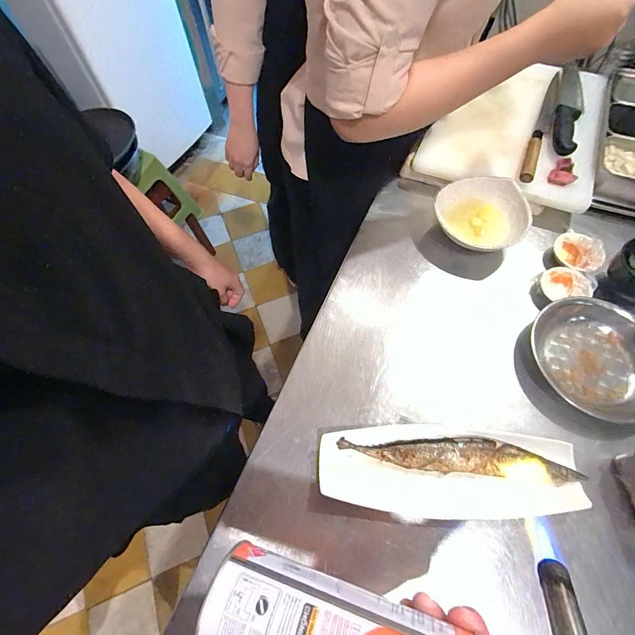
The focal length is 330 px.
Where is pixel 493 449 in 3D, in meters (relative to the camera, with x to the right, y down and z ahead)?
(0.209, 0.157, 0.399)

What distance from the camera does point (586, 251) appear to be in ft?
1.735

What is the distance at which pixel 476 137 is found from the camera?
2.053 ft

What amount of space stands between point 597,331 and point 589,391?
9.3 centimetres

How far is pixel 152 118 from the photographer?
1654 mm

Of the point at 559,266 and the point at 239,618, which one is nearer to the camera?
the point at 239,618

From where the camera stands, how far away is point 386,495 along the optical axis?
39.6cm

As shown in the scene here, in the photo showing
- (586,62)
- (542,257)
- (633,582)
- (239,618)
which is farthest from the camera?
(586,62)

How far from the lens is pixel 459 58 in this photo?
0.388 meters

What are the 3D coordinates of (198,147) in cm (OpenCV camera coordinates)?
(-65.8, -94.5, 185.5)

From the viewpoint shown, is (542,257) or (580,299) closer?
(580,299)

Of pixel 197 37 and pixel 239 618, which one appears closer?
pixel 239 618

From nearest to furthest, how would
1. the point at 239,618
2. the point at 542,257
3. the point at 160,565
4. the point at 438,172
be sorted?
the point at 239,618
the point at 542,257
the point at 438,172
the point at 160,565

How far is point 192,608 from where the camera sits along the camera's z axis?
14.65 inches

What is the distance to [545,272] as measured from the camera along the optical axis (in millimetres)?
527

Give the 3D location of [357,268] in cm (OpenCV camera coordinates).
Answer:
(6.7, -8.2, 55.3)

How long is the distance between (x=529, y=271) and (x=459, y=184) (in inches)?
7.19

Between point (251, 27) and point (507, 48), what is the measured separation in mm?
432

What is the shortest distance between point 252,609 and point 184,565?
3.545 ft

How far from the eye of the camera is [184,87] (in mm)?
1605

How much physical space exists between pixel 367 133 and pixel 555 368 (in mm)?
418

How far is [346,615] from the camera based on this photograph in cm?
19.4

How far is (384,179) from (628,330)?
461 millimetres
